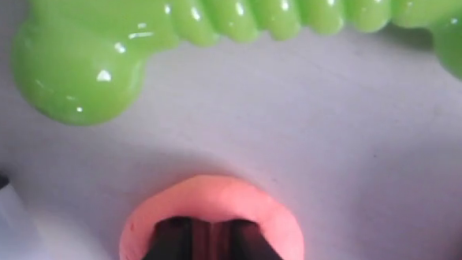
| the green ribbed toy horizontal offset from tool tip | 25 mm left |
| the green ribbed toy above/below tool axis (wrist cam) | 68 mm up |
